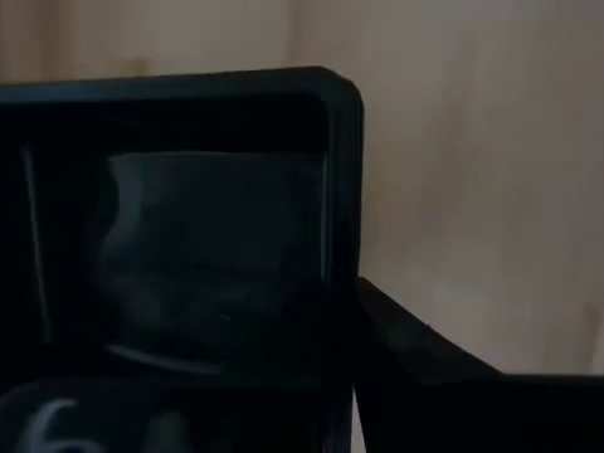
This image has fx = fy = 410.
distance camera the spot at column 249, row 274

roughly 0.188 meters

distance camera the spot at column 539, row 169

roughly 0.154 meters

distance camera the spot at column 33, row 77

roughly 0.207 meters

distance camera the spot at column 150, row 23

roughly 0.184 meters

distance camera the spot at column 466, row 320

roughly 0.173 meters

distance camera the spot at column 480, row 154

roughly 0.158 meters

